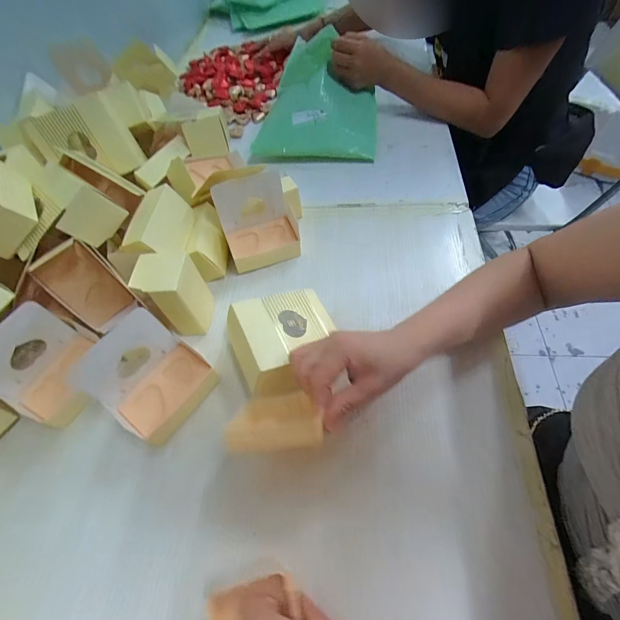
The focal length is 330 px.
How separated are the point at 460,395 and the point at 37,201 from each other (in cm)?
52.7

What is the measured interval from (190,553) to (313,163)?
60.9 centimetres

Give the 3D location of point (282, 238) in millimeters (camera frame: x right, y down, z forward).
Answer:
(-42, -109, 506)

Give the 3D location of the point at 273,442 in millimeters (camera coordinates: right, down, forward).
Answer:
(-31, 113, 283)

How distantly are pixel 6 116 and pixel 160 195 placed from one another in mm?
403

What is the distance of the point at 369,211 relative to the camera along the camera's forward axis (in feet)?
1.76

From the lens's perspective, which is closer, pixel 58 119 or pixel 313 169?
pixel 58 119

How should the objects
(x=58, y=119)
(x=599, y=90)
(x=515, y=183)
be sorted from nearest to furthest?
(x=58, y=119)
(x=515, y=183)
(x=599, y=90)

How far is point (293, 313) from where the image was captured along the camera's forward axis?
38.9 cm

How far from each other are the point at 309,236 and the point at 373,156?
9.17 inches

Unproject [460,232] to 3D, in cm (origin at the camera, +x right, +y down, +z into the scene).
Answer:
(22.4, -11.6, 49.5)

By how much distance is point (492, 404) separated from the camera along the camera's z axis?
35.2 centimetres

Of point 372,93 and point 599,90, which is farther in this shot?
point 599,90

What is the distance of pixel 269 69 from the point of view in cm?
86.5

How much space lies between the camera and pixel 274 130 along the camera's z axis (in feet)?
1.98

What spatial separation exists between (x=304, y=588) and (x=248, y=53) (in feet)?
3.69

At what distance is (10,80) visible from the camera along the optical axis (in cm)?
55.3

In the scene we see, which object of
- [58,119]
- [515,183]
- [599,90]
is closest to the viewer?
[58,119]

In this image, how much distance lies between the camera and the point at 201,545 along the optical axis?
314 mm

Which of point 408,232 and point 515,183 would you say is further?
point 515,183

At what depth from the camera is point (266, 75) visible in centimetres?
87.3

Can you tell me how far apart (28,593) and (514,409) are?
0.50 m

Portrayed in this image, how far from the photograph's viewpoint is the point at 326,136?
60.6 cm
